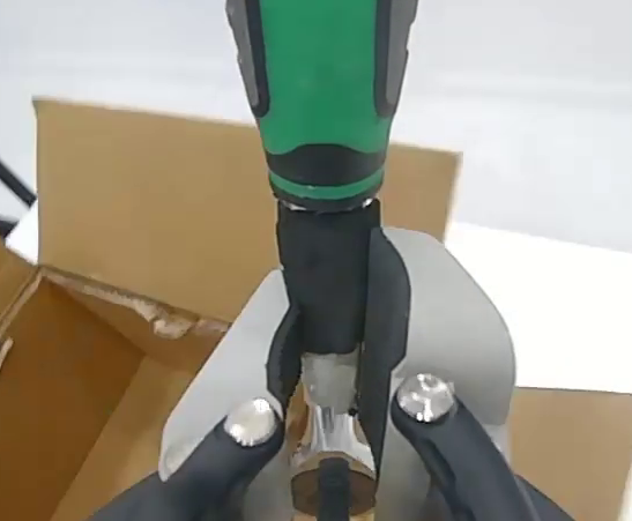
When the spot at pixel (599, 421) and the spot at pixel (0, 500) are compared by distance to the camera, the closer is the spot at pixel (599, 421).
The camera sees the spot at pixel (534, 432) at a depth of 22 centimeters.
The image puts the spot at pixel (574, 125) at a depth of 133 centimeters.
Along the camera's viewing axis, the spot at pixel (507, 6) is 163 centimeters out.
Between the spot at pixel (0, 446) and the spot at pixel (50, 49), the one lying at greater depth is the spot at pixel (50, 49).
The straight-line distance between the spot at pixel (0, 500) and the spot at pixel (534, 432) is 41 centimeters.
